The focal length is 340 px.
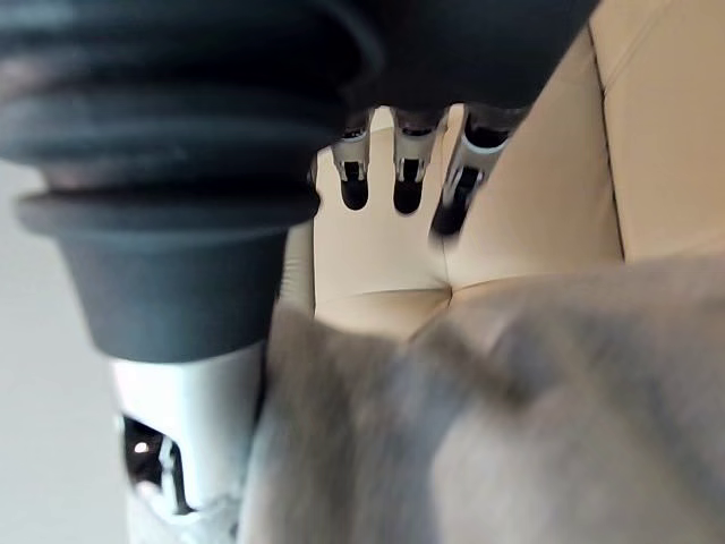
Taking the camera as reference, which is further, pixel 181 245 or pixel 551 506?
pixel 551 506

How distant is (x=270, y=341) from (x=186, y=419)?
0.087 ft

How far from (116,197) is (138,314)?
2.5cm

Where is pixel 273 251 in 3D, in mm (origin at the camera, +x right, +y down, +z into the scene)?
(-16, -7, 71)

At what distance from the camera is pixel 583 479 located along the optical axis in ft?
0.283

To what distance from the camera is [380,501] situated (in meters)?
0.087

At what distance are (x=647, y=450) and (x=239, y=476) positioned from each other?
107 millimetres

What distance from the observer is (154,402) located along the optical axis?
0.080 meters

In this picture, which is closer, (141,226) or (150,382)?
(141,226)

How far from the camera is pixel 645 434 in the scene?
9.2 centimetres

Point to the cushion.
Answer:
(510,409)

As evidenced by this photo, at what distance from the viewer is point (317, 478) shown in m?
0.084

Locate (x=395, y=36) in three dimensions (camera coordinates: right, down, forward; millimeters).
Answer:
(8, -46, 64)

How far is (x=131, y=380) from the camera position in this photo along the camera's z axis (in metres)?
0.079

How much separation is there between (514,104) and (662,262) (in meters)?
0.111

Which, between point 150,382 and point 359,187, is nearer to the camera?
point 150,382

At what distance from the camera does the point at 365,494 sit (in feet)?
0.286

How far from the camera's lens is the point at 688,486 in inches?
3.29
